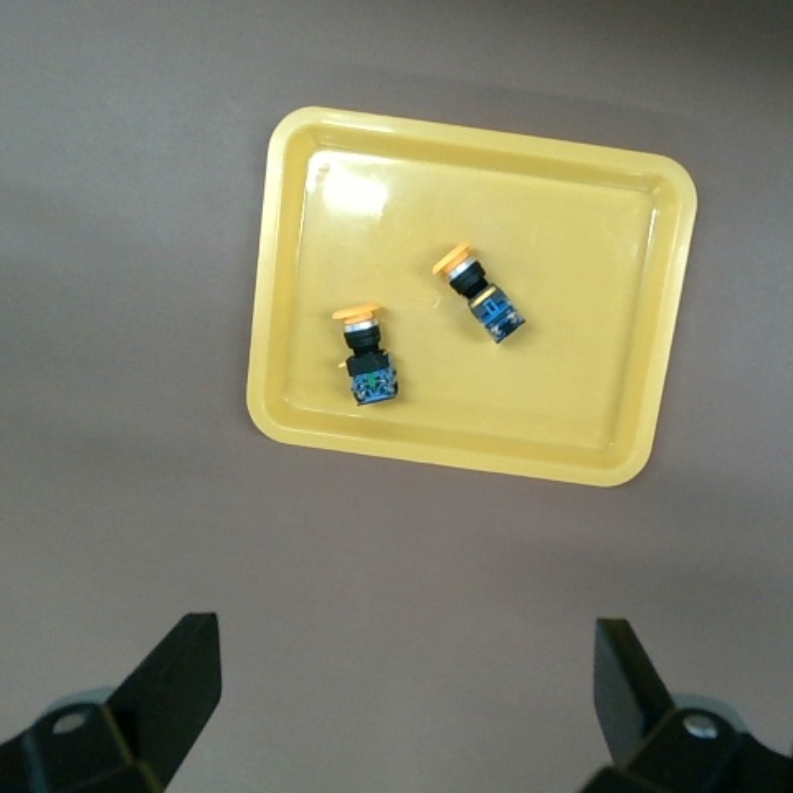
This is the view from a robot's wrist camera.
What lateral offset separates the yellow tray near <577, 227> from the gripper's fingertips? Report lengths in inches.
4.5in right
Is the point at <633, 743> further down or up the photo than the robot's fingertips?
down
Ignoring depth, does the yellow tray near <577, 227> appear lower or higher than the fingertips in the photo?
higher
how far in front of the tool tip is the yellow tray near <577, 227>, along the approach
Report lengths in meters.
0.379m
